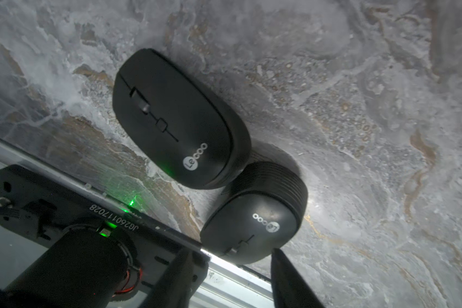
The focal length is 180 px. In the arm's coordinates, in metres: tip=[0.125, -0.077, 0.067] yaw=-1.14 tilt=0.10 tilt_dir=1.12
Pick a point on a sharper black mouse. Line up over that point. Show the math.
Sharper black mouse: pixel (256, 217)
Spot straight below the gripper: (235, 214)
Gap right in the image ≈ 0.014 m
Gap up in the image ≈ 0.000 m
Image right, in the arm's axes = (cos(yaw), sin(yaw)) = (cos(-1.14), sin(-1.14)) = (0.418, -0.909)
Image up, in the arm's axes = (-sin(yaw), cos(yaw)) = (0.909, 0.418)
Move = gap right × image right + gap up × image up = 0.014 × (0.418, -0.909) + 0.000 × (0.909, 0.418) = (0.006, -0.013) m
New position = tip + move = (0.125, -0.077) + (0.006, -0.013) = (0.131, -0.090) m
Distance to move = √(0.006² + (-0.013)²) = 0.014 m
Lined up before moving (within 0.02 m)? 0.014 < 0.02, so yes
